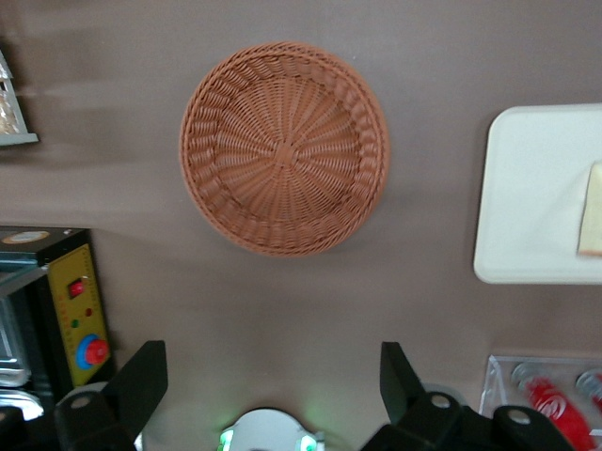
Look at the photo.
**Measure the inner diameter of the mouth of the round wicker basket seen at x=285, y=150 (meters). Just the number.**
0.274

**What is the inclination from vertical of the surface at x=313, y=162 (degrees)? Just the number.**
87

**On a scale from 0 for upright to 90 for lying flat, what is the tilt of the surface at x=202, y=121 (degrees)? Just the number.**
32

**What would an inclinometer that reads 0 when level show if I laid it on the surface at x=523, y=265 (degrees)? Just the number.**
0

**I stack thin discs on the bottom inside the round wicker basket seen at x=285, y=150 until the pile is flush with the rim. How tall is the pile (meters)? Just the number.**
0.050

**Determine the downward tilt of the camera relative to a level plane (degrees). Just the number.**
72

